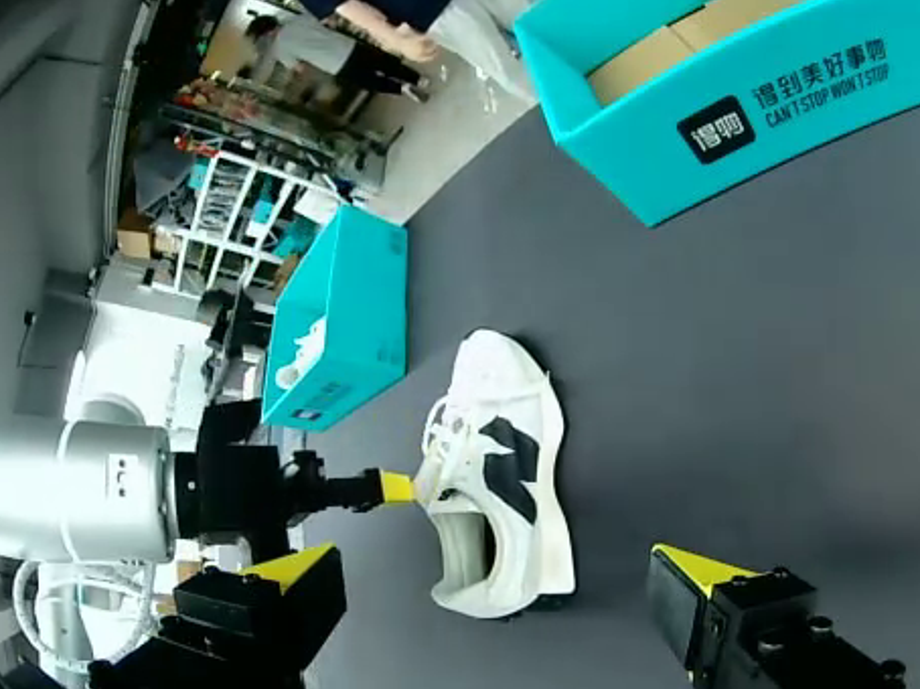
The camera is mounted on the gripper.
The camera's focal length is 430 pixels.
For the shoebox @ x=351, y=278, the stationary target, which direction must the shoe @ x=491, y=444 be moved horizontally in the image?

left

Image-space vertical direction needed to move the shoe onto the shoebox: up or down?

up

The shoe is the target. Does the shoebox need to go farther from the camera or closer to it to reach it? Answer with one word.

closer

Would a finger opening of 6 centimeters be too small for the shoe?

yes

